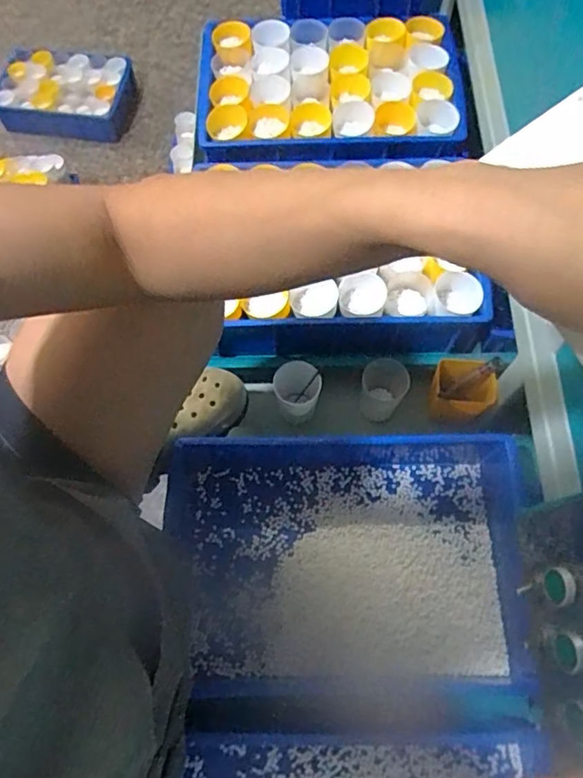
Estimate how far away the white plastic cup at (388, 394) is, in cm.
81.8
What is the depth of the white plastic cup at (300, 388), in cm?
76.2
